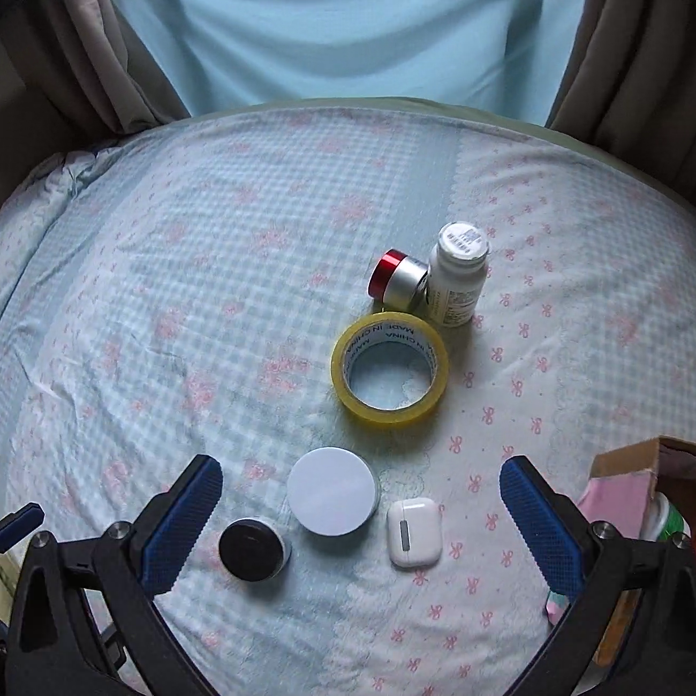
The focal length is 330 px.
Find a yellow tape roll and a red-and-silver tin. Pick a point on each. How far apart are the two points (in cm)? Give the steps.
Yellow tape roll: pixel (386, 327), depth: about 28.9 cm
Red-and-silver tin: pixel (399, 279), depth: about 28.2 cm
Gap in the image plane: about 4.4 cm
Depth gap = 28.9 - 28.2 = 0.7 cm
Straight-line distance = sqrt(gap in the image plane^2 + depth gap^2) = sqrt(4.4^2 + 0.7^2) = 4.5 cm
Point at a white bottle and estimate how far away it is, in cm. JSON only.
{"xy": [458, 257], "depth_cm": 21.9}
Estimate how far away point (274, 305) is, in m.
0.336
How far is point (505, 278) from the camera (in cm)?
31.9
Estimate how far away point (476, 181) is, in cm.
37.4
